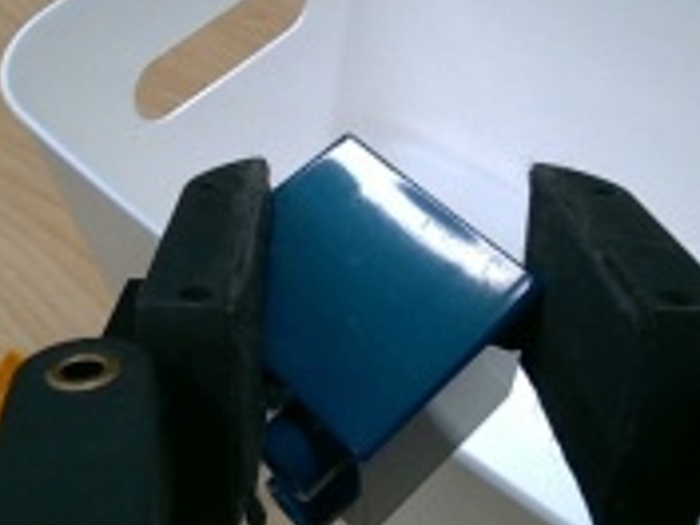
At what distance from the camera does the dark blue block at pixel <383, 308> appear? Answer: Roughly 9.5 cm from the viewpoint.
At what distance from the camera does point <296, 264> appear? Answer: Roughly 9.8 cm from the viewpoint.
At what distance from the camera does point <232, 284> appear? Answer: Roughly 7.6 cm from the viewpoint.
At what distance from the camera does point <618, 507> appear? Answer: Roughly 8.0 cm from the viewpoint.
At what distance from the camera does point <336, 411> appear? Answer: Roughly 9.0 cm from the viewpoint.
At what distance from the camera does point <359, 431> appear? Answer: Roughly 8.9 cm from the viewpoint.
